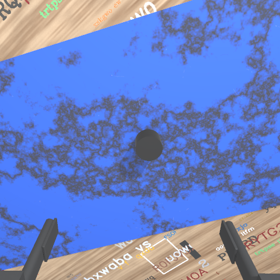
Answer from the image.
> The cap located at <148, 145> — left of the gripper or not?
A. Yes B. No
B. No
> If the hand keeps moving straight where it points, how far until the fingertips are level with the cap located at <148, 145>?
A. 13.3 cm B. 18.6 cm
B. 18.6 cm
